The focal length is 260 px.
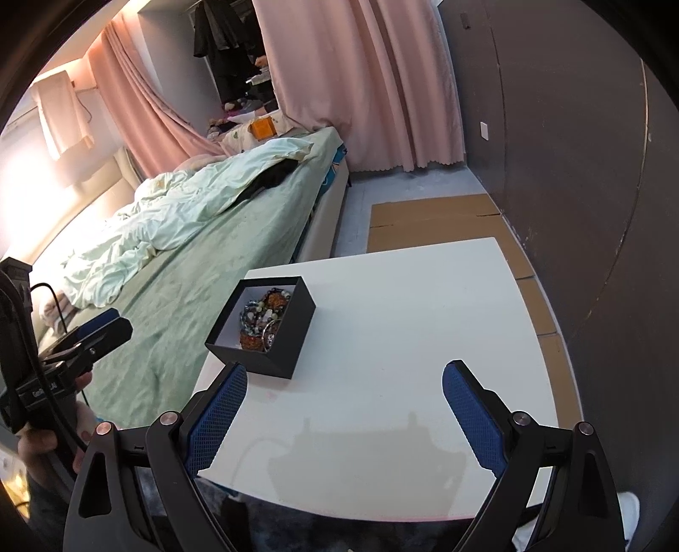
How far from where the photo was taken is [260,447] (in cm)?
23.9

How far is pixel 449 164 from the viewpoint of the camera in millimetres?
1462

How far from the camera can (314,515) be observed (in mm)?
177

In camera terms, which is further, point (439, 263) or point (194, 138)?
point (194, 138)

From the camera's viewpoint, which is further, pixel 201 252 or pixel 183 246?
pixel 183 246

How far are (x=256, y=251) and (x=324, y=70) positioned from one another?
133.0cm

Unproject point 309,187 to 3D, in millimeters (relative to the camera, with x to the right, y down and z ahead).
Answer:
(-122, -371, 873)

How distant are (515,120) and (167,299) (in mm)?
1237

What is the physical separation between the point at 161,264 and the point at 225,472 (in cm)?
65.3

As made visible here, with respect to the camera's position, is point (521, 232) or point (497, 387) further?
point (521, 232)

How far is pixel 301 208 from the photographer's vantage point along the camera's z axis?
78.3 centimetres

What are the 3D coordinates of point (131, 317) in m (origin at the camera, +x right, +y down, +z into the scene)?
(-0.546, 0.063, 0.509)

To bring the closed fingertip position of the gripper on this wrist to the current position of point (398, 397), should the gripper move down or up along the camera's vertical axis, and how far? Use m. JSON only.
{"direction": "down", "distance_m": 0.069}

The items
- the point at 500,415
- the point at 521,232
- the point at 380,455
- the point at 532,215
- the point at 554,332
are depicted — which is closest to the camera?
the point at 500,415

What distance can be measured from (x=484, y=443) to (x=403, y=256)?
1.115ft

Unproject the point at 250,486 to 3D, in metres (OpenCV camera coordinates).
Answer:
(-0.097, 0.202, 0.206)

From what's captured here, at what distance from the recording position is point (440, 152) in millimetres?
1423

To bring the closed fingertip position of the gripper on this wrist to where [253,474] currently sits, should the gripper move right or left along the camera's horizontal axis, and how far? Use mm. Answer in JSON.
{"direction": "left", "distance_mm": 97}

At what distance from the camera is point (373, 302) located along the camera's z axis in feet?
1.12

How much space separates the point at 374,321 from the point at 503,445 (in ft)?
0.87

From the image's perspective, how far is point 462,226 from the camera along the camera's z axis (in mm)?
1083

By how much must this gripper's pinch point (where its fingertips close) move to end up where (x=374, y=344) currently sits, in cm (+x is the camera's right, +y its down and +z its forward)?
(3.4, 2.3, 16.9)

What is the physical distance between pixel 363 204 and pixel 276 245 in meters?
0.98

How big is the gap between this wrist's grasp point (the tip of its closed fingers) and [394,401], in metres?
0.14

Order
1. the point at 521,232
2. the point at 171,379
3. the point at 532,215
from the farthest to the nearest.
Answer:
the point at 521,232, the point at 532,215, the point at 171,379

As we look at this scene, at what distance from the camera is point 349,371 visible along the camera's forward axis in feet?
0.93

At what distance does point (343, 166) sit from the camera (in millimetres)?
1464
